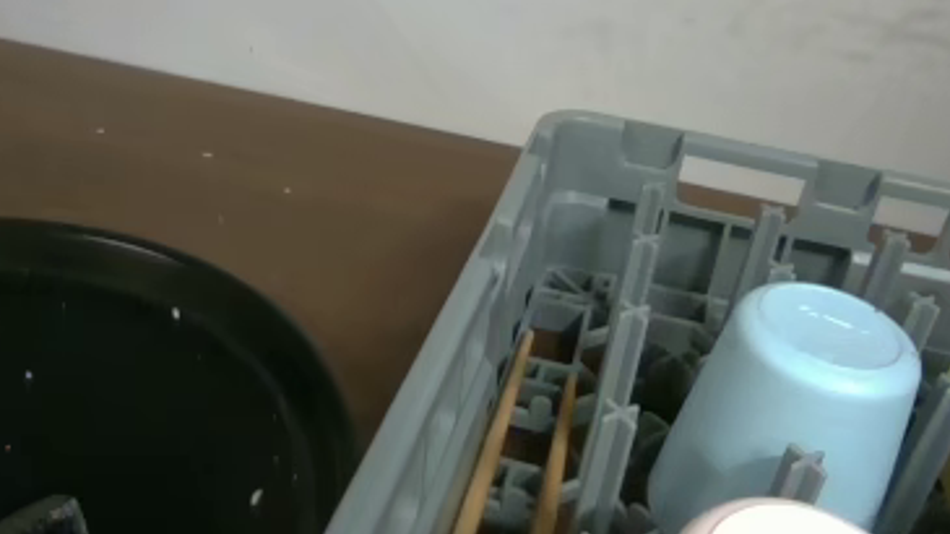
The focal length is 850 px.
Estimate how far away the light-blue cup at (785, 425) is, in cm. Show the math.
Real span ≈ 6.2 cm
Opposite edges: (693, 391), (893, 466)
Span in the image = √((893 − 693)² + (466 − 391)²) = 214 px
Distance = focal length × real span ÷ span in the image = 850 × 6.2 ÷ 214 = 24.6 cm
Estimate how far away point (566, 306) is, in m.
0.424
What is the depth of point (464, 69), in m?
0.622
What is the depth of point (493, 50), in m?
0.610
